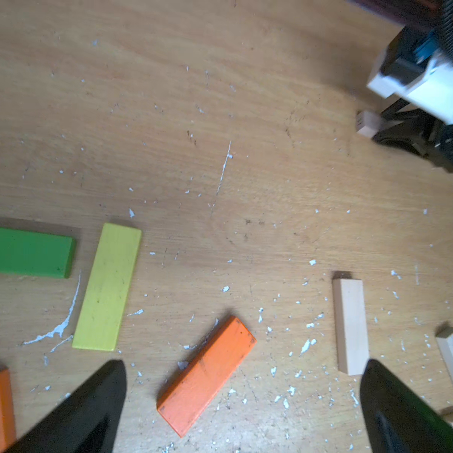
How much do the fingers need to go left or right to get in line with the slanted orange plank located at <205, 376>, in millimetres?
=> From here, 26mm left.
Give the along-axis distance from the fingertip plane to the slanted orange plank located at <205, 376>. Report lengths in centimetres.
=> Estimated 7.3cm.
